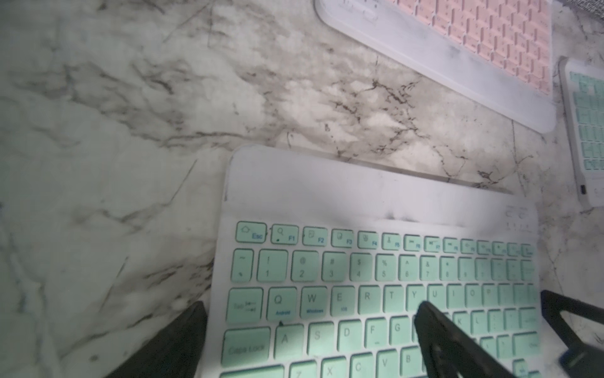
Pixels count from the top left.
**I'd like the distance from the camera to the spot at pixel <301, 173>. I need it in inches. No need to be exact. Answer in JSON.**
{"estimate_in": 4}

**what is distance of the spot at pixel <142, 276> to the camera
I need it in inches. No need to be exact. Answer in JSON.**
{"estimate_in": 3}

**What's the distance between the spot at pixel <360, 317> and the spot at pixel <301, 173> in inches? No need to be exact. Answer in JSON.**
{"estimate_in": 3}

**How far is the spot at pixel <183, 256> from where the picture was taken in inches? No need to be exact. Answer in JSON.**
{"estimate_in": 4}

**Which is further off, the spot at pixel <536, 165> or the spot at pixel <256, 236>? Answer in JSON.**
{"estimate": "spot at pixel <536, 165>"}

